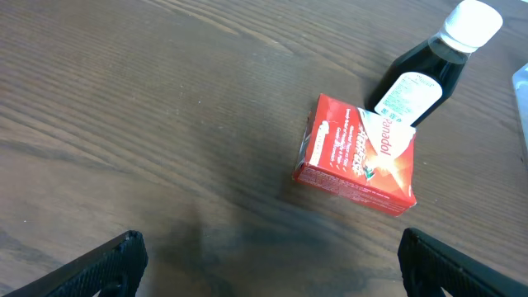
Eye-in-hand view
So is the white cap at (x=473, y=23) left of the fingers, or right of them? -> right
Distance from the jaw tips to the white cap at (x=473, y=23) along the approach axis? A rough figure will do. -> 12 centimetres
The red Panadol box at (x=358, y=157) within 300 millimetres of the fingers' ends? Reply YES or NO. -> YES
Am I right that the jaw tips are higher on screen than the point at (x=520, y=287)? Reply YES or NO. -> YES
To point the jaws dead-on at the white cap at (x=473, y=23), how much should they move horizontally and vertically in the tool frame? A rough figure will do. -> right by 14 centimetres, then up by 7 centimetres
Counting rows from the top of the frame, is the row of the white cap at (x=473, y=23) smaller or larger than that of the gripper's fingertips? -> smaller
